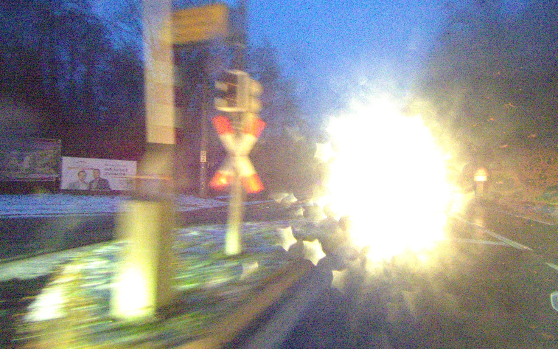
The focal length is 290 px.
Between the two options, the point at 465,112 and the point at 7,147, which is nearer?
the point at 7,147

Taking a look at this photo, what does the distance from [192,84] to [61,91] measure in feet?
112

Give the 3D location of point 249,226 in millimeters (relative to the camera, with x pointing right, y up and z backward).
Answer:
(-791, -1353, -7962)

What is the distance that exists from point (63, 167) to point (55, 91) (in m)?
19.2

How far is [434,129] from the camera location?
34924mm

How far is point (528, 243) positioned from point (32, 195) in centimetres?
1852

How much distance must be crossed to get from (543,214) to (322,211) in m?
12.1

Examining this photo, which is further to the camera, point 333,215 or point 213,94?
point 333,215

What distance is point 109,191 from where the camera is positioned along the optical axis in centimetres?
1607

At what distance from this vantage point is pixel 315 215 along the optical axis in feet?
33.7

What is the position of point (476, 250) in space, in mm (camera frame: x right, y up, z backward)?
(18497, -6814, -27228)

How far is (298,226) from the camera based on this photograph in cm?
791

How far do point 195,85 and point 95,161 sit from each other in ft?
50.9

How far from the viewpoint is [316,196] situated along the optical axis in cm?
2350

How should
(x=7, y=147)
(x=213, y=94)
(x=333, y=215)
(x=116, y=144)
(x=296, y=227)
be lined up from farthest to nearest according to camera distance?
(x=116, y=144), (x=7, y=147), (x=333, y=215), (x=296, y=227), (x=213, y=94)

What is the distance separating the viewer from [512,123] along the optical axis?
28.2 m

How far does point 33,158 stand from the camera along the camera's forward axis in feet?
47.2

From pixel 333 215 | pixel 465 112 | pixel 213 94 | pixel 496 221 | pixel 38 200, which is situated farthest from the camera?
pixel 465 112

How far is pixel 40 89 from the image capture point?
24674 mm

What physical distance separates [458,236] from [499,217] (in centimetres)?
2491

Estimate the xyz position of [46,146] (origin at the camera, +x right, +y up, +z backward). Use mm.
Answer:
(-11520, 1321, -14616)

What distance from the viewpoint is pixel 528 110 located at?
26.0 meters
